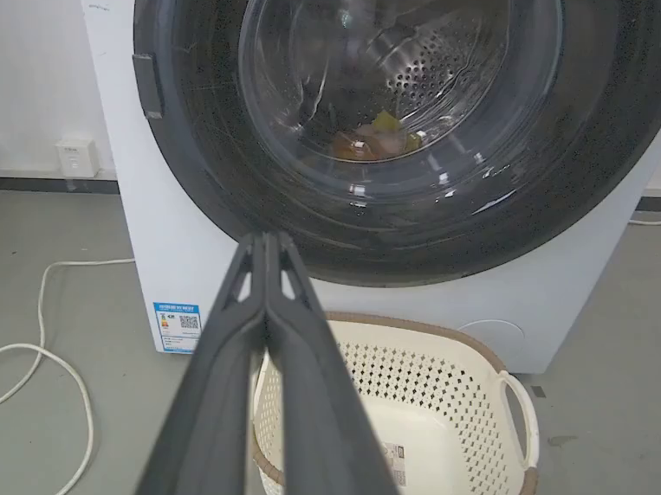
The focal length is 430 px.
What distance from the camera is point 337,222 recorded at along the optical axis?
0.493m

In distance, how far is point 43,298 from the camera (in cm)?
79.1

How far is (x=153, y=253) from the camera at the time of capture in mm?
548

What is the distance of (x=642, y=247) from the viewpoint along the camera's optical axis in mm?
1052

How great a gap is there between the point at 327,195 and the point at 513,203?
0.652 feet

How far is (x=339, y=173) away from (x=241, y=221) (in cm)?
13.4

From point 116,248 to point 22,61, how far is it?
1.705 ft

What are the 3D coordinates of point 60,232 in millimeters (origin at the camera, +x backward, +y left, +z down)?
(-968, 667, -34)

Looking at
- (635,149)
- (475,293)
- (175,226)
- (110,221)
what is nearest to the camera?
(635,149)

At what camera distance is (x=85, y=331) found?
0.734 meters

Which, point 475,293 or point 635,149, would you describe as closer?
point 635,149

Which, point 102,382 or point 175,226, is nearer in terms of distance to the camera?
point 175,226

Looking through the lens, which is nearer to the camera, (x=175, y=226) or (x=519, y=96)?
(x=519, y=96)

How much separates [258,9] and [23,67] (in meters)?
0.872

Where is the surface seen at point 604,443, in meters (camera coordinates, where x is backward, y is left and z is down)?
(-0.663, -0.388, 0.279)

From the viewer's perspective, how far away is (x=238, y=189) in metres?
0.462

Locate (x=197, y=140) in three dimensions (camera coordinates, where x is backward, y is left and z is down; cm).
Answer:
(-42.6, 13.9, -11.2)

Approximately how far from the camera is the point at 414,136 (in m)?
0.497

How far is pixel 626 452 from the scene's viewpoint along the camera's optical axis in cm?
65.4

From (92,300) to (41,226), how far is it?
357 mm

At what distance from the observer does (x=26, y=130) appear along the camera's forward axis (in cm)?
100.3

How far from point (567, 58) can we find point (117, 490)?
2.325 feet

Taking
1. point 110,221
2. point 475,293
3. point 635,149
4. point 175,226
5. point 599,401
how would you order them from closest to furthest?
point 635,149, point 175,226, point 475,293, point 599,401, point 110,221
